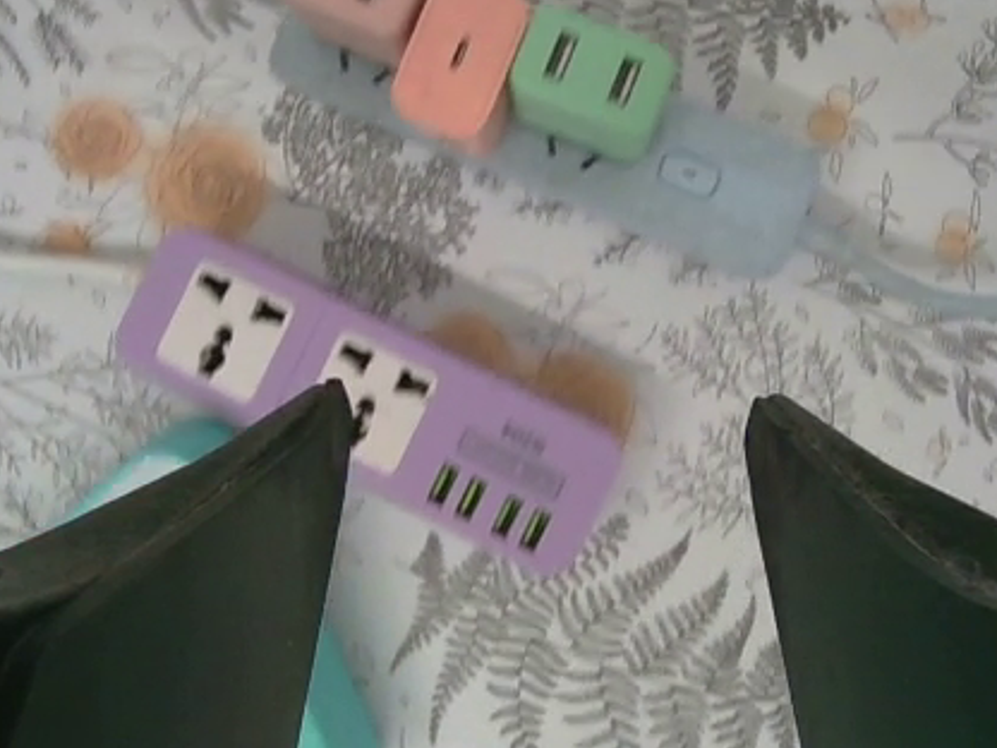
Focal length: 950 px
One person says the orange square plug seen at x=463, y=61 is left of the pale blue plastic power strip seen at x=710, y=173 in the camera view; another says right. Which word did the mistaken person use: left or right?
right
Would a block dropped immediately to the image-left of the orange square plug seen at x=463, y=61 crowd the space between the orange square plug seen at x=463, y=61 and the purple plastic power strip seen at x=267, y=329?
yes
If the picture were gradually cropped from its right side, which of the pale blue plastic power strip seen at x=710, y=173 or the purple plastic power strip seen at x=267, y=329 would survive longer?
the purple plastic power strip
